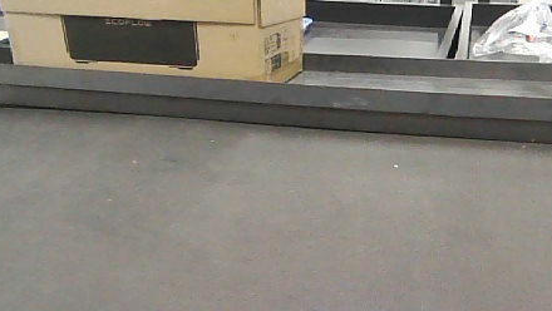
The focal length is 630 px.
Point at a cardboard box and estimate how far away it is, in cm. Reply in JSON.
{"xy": [201, 13], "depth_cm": 97.3}
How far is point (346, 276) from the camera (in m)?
0.715
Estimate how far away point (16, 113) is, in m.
1.149
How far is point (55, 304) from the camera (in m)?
0.681
